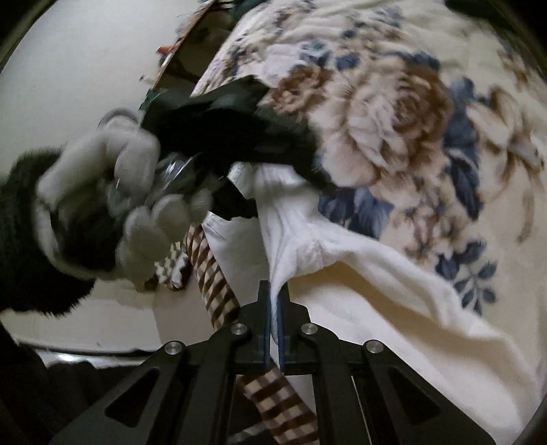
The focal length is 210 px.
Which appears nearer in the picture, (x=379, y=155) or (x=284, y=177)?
(x=379, y=155)

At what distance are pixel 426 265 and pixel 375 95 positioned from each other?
0.161 meters

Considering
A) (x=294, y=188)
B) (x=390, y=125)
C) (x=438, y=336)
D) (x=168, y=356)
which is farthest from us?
(x=294, y=188)

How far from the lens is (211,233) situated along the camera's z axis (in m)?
0.275

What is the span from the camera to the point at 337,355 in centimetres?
6.3

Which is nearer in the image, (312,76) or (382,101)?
(382,101)

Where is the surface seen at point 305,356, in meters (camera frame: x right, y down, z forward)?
(0.013, 0.048, 0.070)

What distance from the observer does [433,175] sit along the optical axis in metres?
0.114

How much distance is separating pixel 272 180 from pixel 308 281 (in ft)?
0.354

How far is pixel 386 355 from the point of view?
0.060 metres

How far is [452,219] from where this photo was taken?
101 mm

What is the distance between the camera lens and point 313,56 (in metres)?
0.227

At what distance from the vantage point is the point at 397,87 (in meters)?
0.137

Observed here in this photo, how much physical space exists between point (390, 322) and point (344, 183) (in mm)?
124

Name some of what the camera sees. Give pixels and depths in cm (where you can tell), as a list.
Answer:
- brown checked cloth (219, 291)
- white pants (359, 274)
- plush floral blanket (393, 120): 14.1 cm

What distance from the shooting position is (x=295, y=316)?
95 mm

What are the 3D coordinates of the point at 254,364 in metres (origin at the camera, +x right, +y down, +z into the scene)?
(-0.007, 0.050, 0.068)

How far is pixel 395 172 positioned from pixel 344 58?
0.576ft
